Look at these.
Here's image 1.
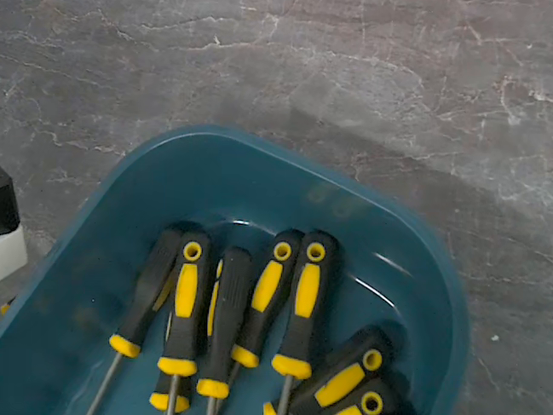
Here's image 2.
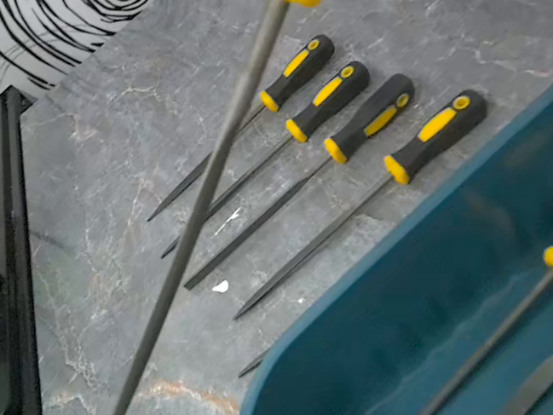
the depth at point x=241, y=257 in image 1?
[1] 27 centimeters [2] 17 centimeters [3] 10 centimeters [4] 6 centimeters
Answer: [1]
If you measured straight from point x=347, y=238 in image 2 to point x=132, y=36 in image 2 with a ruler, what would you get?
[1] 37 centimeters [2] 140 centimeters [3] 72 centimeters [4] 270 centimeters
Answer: [1]
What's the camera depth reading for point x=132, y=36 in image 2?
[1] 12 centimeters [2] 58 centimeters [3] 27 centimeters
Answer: [2]
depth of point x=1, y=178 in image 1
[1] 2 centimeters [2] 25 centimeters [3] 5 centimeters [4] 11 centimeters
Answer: [2]
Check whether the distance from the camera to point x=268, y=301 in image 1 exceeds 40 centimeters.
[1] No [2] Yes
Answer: [1]
